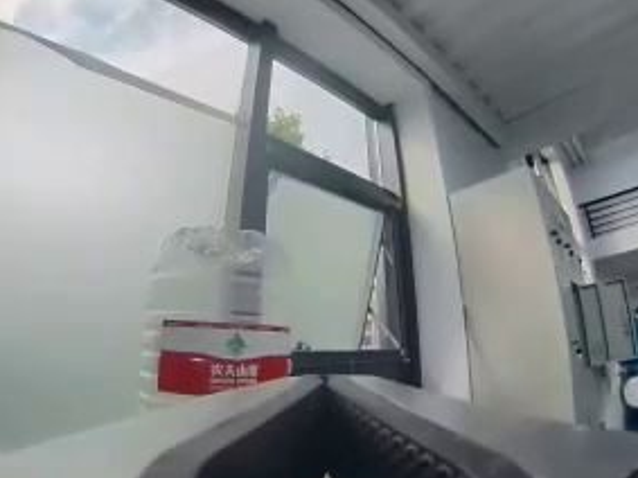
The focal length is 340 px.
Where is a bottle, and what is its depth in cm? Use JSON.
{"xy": [217, 305], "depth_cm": 44.5}
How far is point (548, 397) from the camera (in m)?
1.013
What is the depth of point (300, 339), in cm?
124.7
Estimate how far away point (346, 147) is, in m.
1.832
